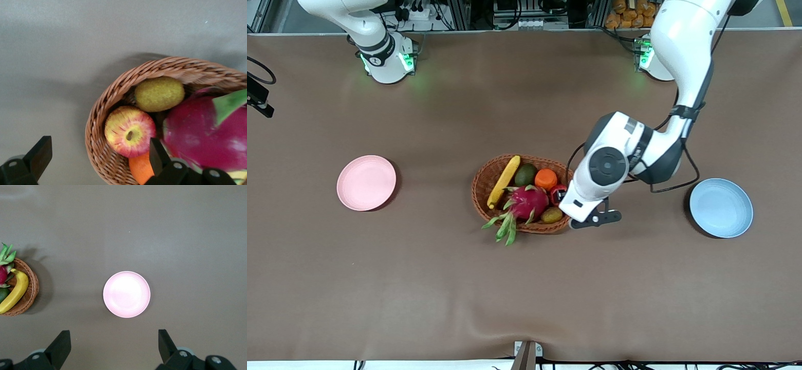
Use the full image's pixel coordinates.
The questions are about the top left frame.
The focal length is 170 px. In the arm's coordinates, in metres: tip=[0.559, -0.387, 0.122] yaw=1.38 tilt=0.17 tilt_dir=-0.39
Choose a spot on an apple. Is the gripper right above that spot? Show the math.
Apple: pixel (130, 130)
Going straight down, the gripper lands at: (105, 114)
Offset right in the picture ≈ 0.033 m
Offset up in the picture ≈ -0.015 m
Picture right, in the arm's axes = (cos(yaw), sin(yaw)) = (cos(1.38), sin(1.38)) = (0.190, 0.982)
Picture up, in the arm's axes = (-sin(yaw), cos(yaw)) = (-0.982, 0.190)
Move = offset right × picture right + offset up × picture up = 0.033 × (0.190, 0.982) + (-0.015) × (-0.982, 0.190) = (0.021, 0.030) m
Goal = tip + move = (0.559, -0.387) + (0.021, 0.030) = (0.580, -0.357) m
Length of the move = √(0.021² + 0.030²) = 0.037 m
Lined up (within 0.02 m)? 0.037 ≥ 0.02, so no
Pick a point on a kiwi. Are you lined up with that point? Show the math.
Kiwi: pixel (159, 93)
Going straight down, the gripper lands at: (105, 114)
Offset right in the picture ≈ 0.070 m
Offset up in the picture ≈ 0.036 m
Picture right, in the arm's axes = (cos(yaw), sin(yaw)) = (cos(1.38), sin(1.38)) = (0.190, 0.982)
Picture up, in the arm's axes = (-sin(yaw), cos(yaw)) = (-0.982, 0.190)
Move = offset right × picture right + offset up × picture up = 0.070 × (0.190, 0.982) + 0.036 × (-0.982, 0.190) = (-0.022, 0.076) m
Goal = tip + move = (0.559, -0.387) + (-0.022, 0.076) = (0.537, -0.311) m
Length of the move = √((-0.022)² + 0.076²) = 0.079 m
Lined up (within 0.02 m)? 0.079 ≥ 0.02, so no
